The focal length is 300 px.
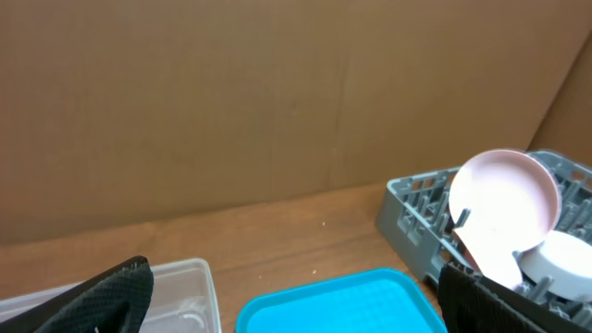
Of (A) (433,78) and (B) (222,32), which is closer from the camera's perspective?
(B) (222,32)

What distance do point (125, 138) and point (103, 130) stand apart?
1.39 inches

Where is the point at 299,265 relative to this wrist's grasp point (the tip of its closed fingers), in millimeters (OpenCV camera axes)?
(6, 148, 459)

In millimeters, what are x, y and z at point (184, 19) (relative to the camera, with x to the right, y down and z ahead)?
(-171, -225, 455)

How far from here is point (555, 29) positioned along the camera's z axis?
69.4cm

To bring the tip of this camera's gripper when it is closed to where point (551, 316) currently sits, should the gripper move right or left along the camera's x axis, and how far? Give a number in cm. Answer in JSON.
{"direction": "right", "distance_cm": 5.4}

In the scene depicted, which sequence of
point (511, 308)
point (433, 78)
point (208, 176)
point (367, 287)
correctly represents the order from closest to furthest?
point (511, 308) < point (367, 287) < point (208, 176) < point (433, 78)

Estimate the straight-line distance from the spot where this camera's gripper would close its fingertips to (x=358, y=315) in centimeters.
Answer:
43.8

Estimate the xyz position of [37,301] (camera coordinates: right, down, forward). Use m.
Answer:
(-0.321, 0.165, 0.368)

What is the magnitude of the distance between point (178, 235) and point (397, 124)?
0.54 meters

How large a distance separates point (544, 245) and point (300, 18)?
551 mm

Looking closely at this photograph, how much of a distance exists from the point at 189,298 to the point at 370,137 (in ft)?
1.61

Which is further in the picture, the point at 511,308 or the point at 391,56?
the point at 391,56

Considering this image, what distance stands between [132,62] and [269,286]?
42.6 centimetres

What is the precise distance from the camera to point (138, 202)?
1.986ft

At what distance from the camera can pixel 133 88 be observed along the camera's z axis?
48.7 centimetres

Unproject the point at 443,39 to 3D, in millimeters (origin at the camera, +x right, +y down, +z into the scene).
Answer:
(303, -264, 615)

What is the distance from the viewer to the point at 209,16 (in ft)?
1.52

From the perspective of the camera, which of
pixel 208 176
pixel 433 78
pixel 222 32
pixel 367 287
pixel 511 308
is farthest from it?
pixel 433 78

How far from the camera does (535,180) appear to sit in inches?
19.70

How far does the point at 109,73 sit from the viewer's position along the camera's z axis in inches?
18.31

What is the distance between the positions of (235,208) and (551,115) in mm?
933

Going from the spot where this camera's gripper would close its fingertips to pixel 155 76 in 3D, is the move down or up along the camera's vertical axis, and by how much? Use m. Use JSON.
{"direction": "up", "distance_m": 0.182}

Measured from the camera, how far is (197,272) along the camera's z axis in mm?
424

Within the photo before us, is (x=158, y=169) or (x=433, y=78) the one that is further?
(x=433, y=78)

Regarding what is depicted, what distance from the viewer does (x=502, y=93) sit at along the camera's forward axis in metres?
0.76

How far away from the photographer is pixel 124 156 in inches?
21.52
